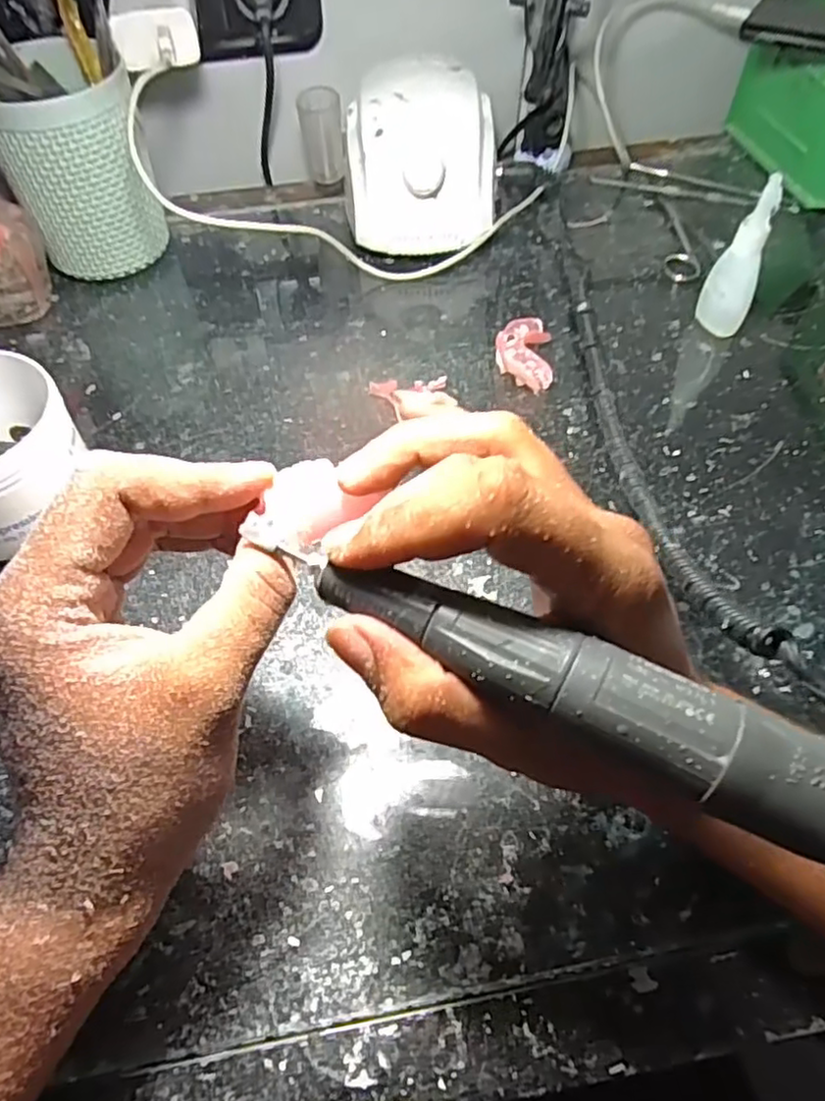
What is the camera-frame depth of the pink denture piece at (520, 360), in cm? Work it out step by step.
Edge pixels: (532, 317), (532, 393)
Real size across the line of sight ≈ 4.7 cm
Size in pixels = 393 - 317 = 76 px
Focal length ≈ 660 px
Distance from the camera = focal length * real size / size in pixels = 660 * 4.7 / 76 = 40.8 cm
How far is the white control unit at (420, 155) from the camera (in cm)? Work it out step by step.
Edge pixels: (421, 55), (421, 257)
Real size across the line of sight ≈ 14.4 cm
Size in pixels = 257 - 55 = 202 px
Distance from the camera = focal length * real size / size in pixels = 660 * 14.4 / 202 = 47.0 cm
